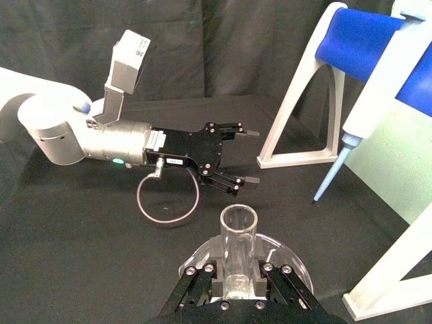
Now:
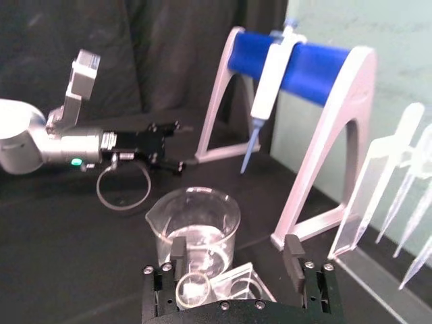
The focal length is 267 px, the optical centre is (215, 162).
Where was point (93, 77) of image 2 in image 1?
[136, 67]
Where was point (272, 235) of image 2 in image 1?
[345, 295]
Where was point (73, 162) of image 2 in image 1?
[114, 160]
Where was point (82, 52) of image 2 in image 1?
[127, 36]
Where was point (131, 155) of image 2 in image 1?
[180, 162]
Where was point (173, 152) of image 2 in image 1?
[231, 154]
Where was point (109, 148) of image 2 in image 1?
[155, 150]
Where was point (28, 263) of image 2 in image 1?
[56, 268]
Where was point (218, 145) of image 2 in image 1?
[286, 148]
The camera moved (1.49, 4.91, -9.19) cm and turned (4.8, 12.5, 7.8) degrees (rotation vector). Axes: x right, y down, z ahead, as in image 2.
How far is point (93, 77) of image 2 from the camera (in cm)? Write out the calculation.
Same point in image 1: (136, 67)
Lens distortion: small
Corrected for the turn = (136, 67) rotated by (-4.8, -12.5, -7.8) degrees = (58, 100)
Parallax in x = 58 - 93 = -35 px
Pixels from centre = 58 - 215 = -157 px
Depth = (focal length * move right - pixels from centre * move ahead) / parallax = (267 * 1.49 - (-157) * (-9.19)) / (-35) = (397.83 - 1442.83) / (-35) = -1045 / (-35) = 29.9 cm
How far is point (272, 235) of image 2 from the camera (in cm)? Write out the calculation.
Same point in image 1: (345, 295)
Lens distortion: small
Corrected for the turn = (345, 295) rotated by (-4.8, -12.5, -7.8) degrees = (300, 297)
Parallax in y = 297 - 235 = 62 px
Pixels from centre = 297 - 162 = 135 px
Depth = (focal length * move down - pixels from centre * move ahead) / parallax = (267 * 4.91 - 135 * (-9.19)) / 62 = (1310.97 - (-1240.65)) / 62 = 2551.62 / 62 = 41.2 cm
